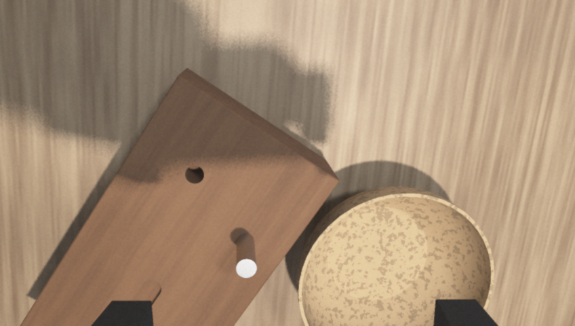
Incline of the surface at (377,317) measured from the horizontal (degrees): 44°
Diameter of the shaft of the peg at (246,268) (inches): 0.3 inches
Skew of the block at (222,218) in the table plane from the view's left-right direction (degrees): 55°
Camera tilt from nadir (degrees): 17°
